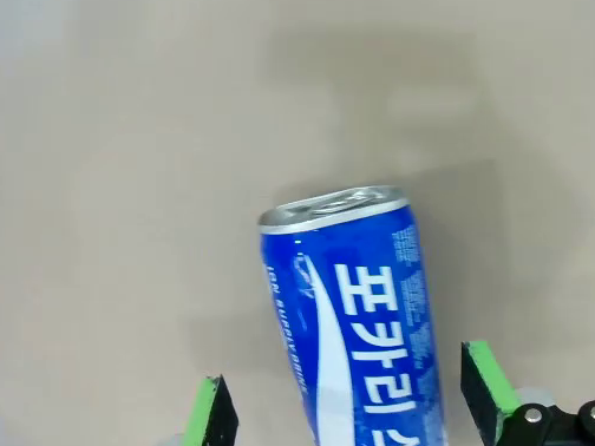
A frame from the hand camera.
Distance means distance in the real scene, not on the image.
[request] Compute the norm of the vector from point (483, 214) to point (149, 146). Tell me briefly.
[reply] approx 137 mm
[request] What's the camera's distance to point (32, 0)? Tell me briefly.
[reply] 168 mm.
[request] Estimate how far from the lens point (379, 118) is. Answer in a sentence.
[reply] The depth is 152 mm.
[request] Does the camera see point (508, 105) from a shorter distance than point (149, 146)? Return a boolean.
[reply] True
